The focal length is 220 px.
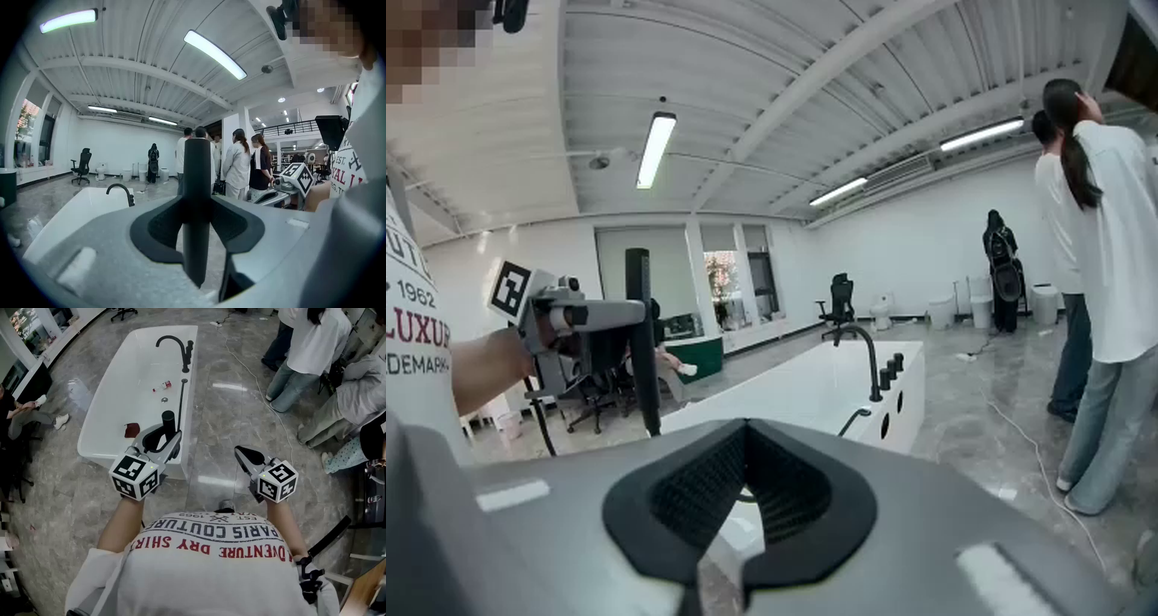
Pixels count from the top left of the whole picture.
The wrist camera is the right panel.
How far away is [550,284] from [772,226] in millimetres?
4914

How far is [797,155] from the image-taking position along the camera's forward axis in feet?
9.26

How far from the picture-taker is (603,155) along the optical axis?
4.834 ft

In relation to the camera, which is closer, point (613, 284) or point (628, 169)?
point (628, 169)

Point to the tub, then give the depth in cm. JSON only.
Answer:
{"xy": [820, 397], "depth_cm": 149.6}

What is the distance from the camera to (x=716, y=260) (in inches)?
160.79

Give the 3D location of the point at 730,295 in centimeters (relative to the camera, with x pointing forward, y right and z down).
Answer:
(424.7, -79.8, -23.2)

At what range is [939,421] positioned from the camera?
1250 mm

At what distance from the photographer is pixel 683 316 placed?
3701 millimetres

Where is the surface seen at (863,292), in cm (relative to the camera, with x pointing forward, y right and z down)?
(474.6, 201.3, -32.6)

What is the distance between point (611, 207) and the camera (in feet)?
8.88

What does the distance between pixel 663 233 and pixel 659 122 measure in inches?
93.34

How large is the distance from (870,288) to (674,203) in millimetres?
4138

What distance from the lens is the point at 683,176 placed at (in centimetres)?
275.1

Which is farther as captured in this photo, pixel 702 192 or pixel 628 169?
pixel 702 192

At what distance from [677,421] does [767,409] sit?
51.5 cm

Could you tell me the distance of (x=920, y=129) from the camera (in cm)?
212.6

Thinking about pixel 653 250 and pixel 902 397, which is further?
pixel 653 250
